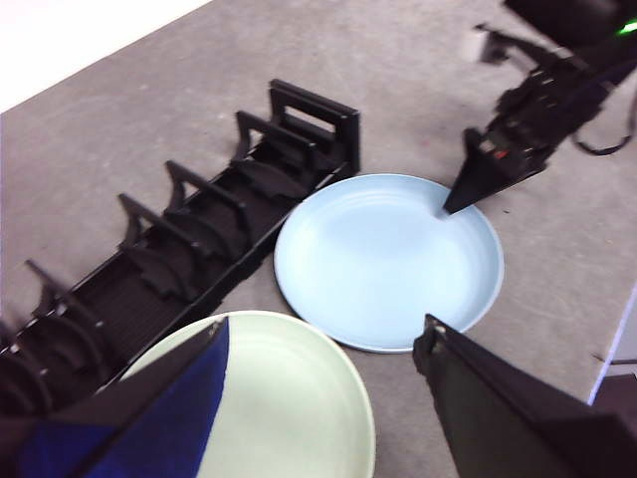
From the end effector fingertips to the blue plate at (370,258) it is 30 cm.
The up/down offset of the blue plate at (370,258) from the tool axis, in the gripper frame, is 10 cm down.
